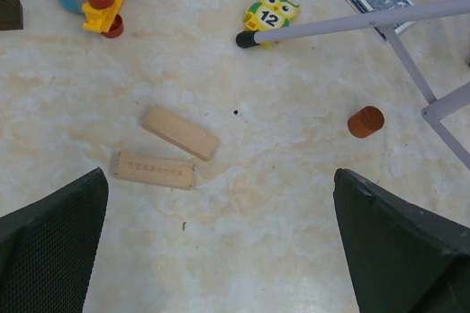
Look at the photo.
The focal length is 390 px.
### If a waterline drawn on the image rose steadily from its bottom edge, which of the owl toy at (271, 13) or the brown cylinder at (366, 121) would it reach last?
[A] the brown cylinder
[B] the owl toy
B

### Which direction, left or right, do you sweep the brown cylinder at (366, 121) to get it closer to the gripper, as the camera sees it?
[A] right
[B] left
B

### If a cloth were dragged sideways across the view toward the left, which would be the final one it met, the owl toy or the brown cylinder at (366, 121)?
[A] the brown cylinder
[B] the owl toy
B

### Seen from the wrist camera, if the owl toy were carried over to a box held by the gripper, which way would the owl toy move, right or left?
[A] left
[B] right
A

